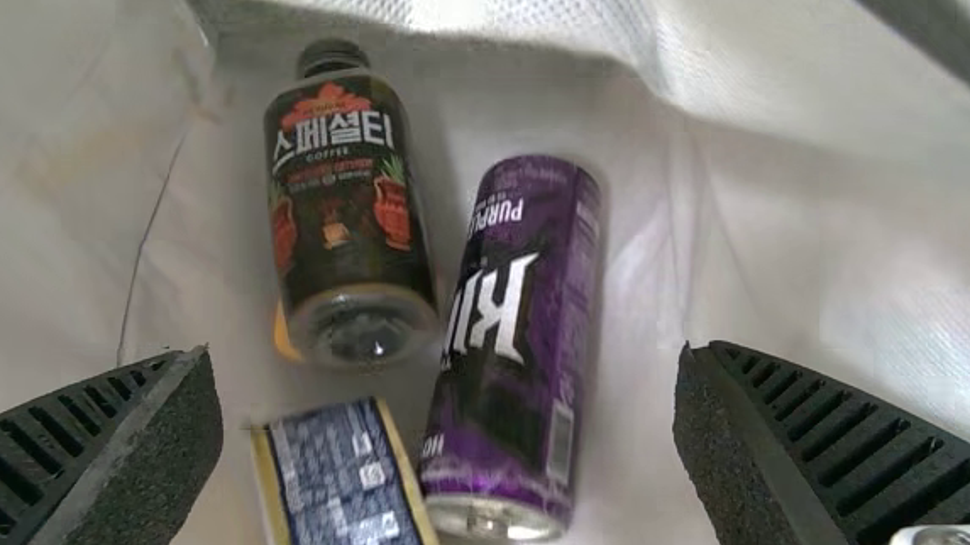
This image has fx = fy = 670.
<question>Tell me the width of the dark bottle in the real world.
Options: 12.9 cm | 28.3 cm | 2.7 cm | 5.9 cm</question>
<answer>5.9 cm</answer>
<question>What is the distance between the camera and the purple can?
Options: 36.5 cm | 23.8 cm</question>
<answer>23.8 cm</answer>
